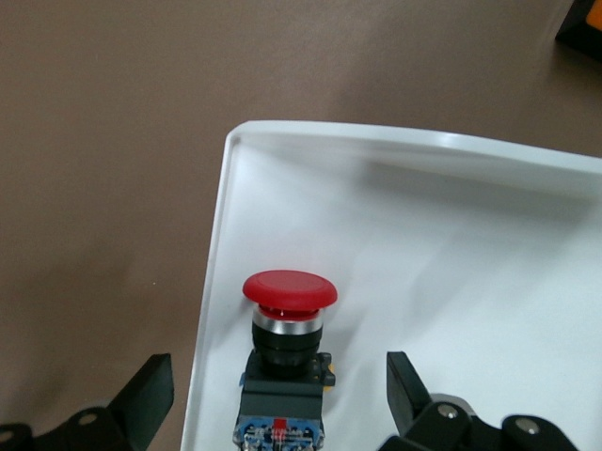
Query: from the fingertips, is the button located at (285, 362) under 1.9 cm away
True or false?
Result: true
